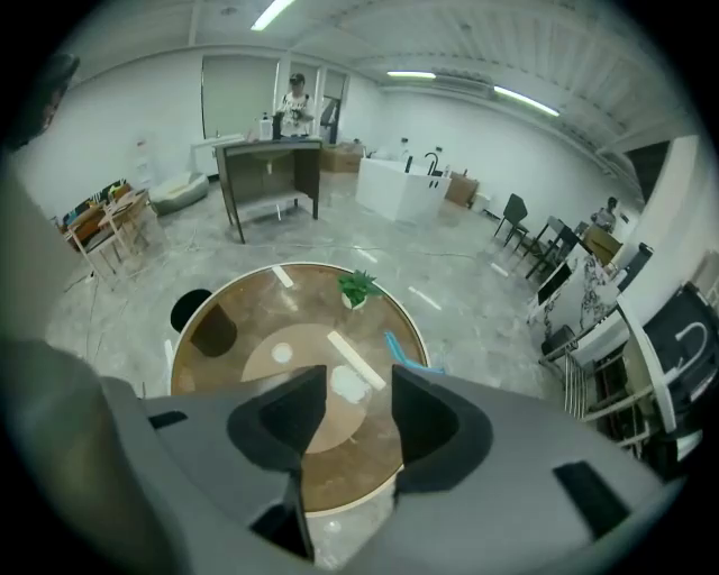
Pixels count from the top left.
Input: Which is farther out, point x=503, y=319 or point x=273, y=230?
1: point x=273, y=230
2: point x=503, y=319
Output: 1
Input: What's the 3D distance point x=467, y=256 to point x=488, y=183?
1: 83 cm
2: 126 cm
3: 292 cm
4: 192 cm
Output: 3
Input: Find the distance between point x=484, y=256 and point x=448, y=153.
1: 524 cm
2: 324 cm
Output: 2
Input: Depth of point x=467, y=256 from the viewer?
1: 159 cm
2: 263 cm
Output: 1
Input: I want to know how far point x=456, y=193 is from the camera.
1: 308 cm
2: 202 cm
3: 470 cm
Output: 1
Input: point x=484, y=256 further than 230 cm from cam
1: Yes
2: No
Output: 2
